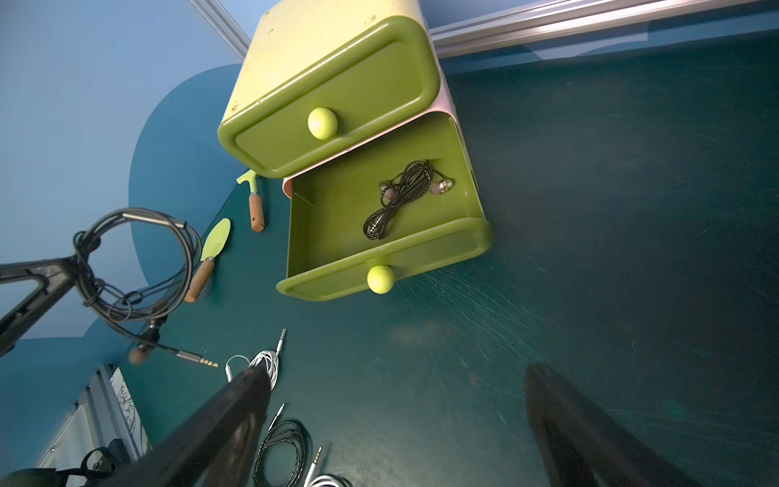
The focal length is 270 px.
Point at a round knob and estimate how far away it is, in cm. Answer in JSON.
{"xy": [323, 122], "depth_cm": 22.4}
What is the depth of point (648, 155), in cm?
28.5
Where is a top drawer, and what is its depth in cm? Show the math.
Location: (374, 80)
Opposite edges: (223, 118), (423, 21)
Apparent span = √((423 - 223)² + (118 - 21)²) = 222 px
Physical span ≈ 17.8 cm
Distance = focal length × physical span / apparent span = 270 × 17.8 / 222 = 21.6 cm
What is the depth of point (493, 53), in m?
0.441
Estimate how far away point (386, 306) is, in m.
0.343
